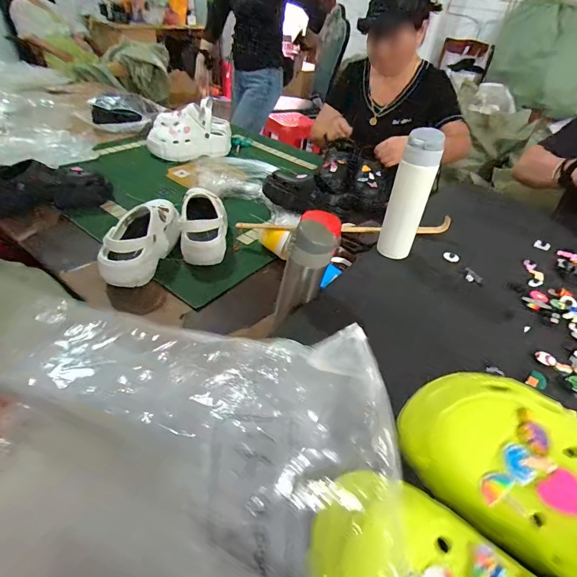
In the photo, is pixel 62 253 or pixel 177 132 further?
pixel 177 132

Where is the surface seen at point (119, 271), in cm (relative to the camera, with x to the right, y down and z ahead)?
(-31.0, -3.1, 64.3)

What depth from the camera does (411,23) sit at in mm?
1010

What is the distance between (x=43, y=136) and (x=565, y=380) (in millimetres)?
1414

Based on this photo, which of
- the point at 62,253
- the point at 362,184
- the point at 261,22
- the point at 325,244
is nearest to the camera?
the point at 325,244

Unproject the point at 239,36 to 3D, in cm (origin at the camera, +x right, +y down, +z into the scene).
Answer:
(-23.3, -119.2, 166.2)

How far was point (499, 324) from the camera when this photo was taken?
0.569 m

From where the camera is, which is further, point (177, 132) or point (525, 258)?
point (177, 132)

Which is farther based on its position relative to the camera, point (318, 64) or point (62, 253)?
point (318, 64)

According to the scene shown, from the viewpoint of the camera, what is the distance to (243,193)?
3.217 ft

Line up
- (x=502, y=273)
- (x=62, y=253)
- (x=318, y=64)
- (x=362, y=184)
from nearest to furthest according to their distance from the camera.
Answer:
1. (x=502, y=273)
2. (x=62, y=253)
3. (x=362, y=184)
4. (x=318, y=64)

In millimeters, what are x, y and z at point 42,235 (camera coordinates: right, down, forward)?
(-548, -119, 781)

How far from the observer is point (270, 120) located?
2.243m

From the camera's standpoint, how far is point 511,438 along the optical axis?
25.1 centimetres

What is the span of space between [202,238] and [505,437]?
61.9 cm

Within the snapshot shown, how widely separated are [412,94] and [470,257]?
0.772 meters

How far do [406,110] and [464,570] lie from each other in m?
1.324

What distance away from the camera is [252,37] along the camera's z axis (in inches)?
66.18

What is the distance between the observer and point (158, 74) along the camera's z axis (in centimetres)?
191.7

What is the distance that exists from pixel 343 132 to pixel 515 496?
1.147m

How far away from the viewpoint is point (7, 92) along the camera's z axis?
139.2cm

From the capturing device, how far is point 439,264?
26.87 inches

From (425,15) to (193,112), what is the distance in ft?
2.432
